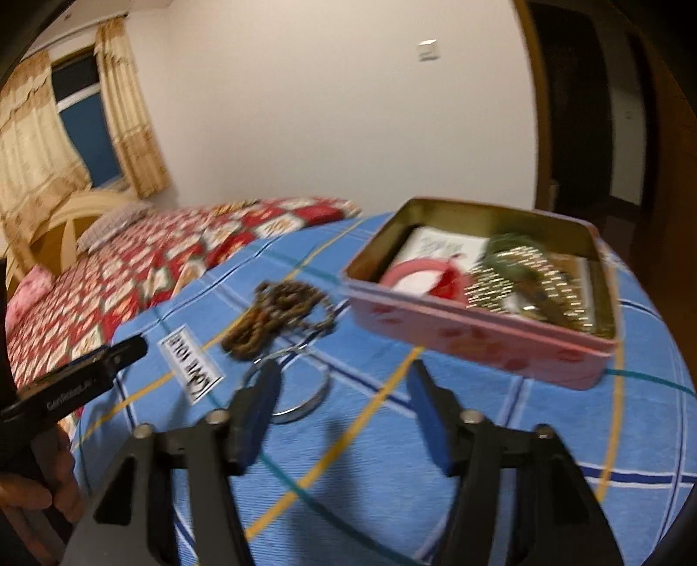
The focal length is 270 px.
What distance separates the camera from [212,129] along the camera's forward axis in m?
1.60

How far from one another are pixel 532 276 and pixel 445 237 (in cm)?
11.1

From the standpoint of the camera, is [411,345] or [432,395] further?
[411,345]

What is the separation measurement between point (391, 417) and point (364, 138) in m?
1.34

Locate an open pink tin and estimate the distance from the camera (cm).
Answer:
(471, 331), 14.2 cm

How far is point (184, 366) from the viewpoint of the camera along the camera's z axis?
206 millimetres

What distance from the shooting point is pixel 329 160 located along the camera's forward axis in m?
1.35

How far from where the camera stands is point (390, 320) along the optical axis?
17.8 cm

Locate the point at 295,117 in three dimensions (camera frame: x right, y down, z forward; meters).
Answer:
(-0.253, -1.025, 1.252)

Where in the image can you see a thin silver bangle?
(320, 394)

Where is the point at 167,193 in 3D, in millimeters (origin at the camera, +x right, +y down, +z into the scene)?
(-1439, -875, 1770)

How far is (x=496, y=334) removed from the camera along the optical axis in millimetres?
132

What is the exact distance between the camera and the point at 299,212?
49.2 centimetres

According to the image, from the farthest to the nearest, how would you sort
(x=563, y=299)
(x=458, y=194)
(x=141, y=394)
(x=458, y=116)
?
(x=458, y=194), (x=458, y=116), (x=141, y=394), (x=563, y=299)

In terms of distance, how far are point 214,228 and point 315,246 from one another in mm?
295

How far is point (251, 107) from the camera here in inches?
52.18

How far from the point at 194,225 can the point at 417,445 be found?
0.71 m

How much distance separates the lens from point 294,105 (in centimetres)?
119.9
